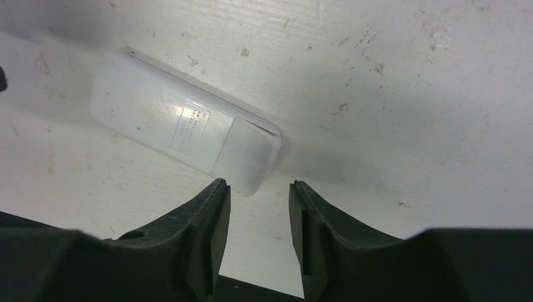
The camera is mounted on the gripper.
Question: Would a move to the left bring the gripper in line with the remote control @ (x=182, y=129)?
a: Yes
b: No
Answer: a: Yes

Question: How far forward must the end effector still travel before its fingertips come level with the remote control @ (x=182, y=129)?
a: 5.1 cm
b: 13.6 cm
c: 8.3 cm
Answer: a: 5.1 cm

